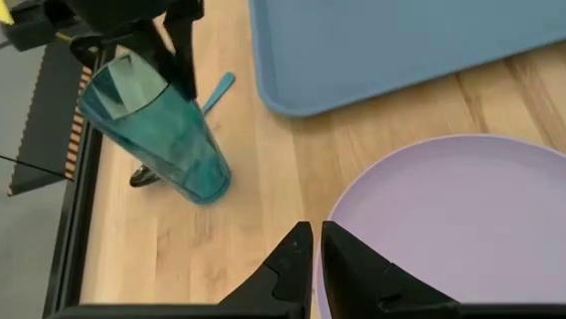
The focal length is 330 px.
### If a robot cleared objects in order of distance from the camera, farthest first, would the teal cup at x=160, y=131 be cleared before the spoon at x=219, y=90?
No.

### Suppose I mirror this picture across its horizontal axis. Would the teal cup at x=160, y=131 then appear on the left or right?
Left.

### Once the photo is flipped top to bottom, which side of the frame holds the teal cup at x=160, y=131, left or right?
Left.

### Would a camera move just long enough to touch the spoon at x=219, y=90 be too short to touch the teal cup at x=160, y=131?
No.

